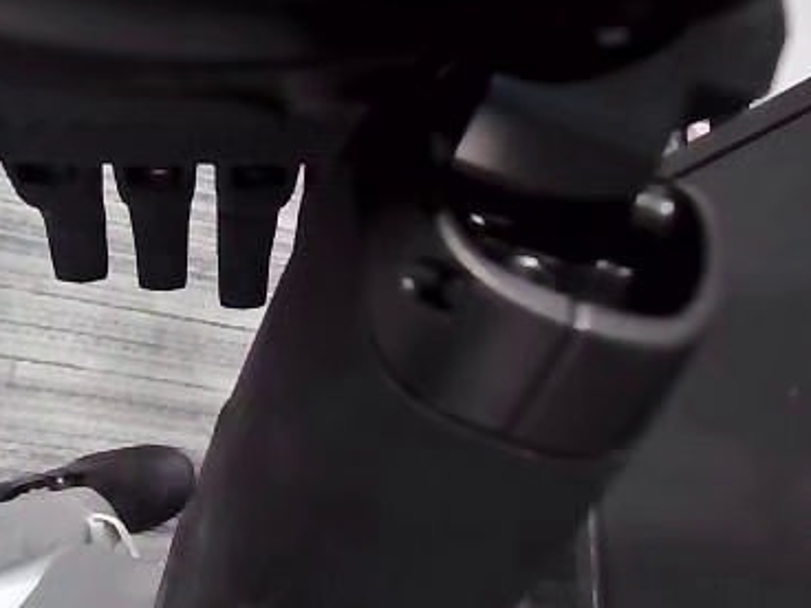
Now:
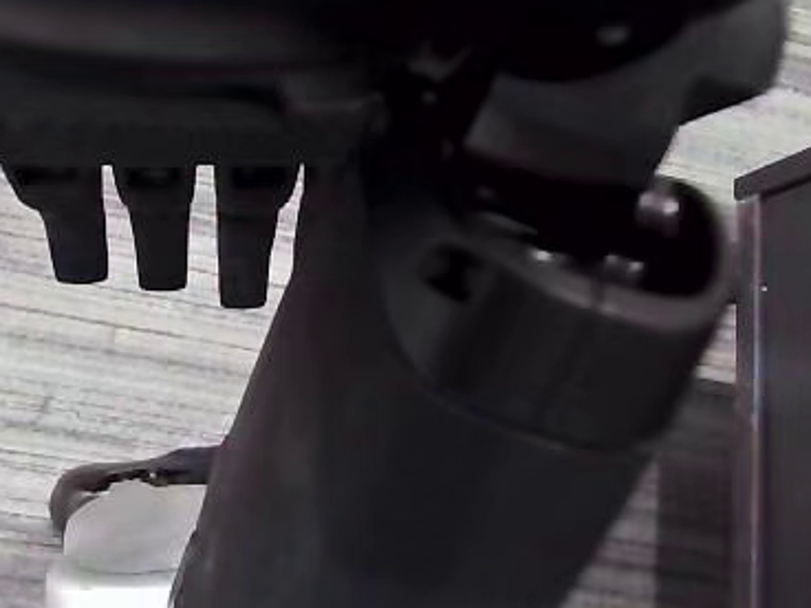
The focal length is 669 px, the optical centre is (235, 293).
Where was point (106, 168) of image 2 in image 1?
on the gripper
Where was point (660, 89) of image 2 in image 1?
on the gripper
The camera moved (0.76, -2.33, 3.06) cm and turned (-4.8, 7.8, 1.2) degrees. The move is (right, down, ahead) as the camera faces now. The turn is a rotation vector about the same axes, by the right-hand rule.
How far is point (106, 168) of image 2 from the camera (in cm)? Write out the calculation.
In image 1: it moves with the camera, so can't triangulate
Estimated depth ≈ 6.2 cm
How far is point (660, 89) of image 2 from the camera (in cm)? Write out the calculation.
In image 1: it moves with the camera, so can't triangulate
Estimated depth ≈ 5.6 cm
